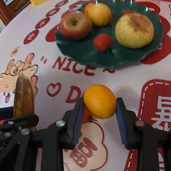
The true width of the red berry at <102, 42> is 3.4 cm.
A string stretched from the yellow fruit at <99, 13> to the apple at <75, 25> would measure 5.9 cm.
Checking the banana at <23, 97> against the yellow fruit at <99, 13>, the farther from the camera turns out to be the yellow fruit.
